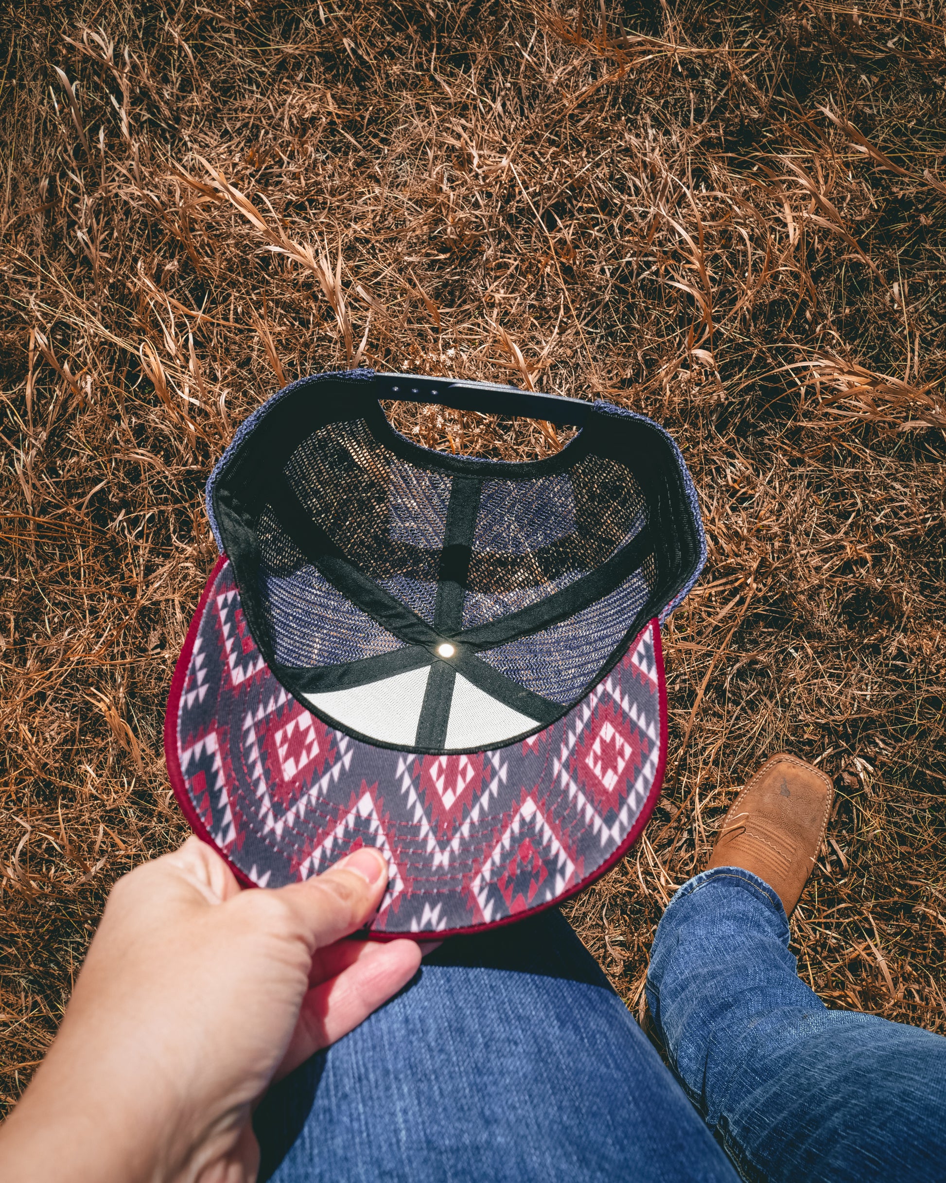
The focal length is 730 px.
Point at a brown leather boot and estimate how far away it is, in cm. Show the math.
Position in the image: (777, 826)
Opposite edges: (759, 878), (799, 760)
Size in pixels = √((799 - 759)² + (878 - 760)²) = 125 px
True size ≈ 12.0 cm
Depth = focal length · true size / size in pixels = 730 · 12.0 / 125 = 70.1 cm
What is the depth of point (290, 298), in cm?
70.9
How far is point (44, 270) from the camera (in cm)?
71.5
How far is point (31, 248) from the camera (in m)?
0.72
